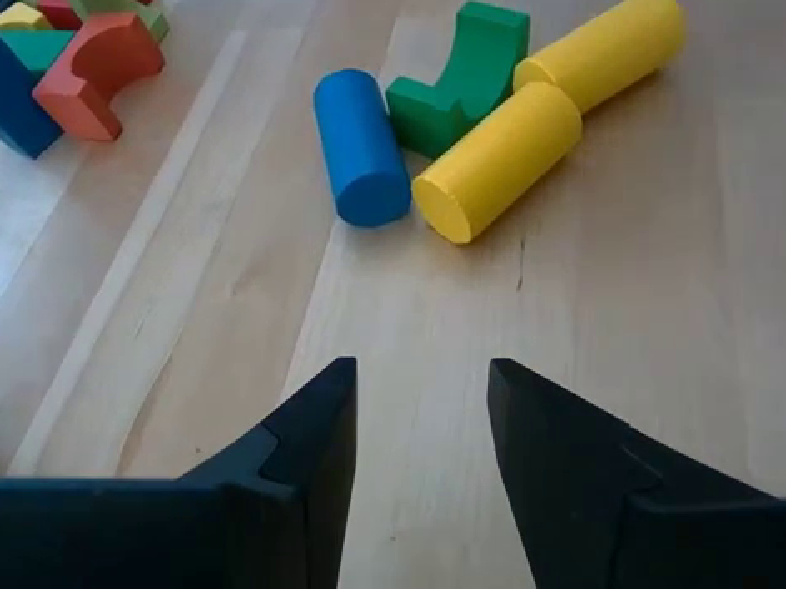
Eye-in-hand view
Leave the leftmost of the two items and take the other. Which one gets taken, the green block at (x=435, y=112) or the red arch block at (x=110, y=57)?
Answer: the green block
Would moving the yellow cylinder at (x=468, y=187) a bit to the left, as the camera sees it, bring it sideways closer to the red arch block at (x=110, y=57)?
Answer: yes
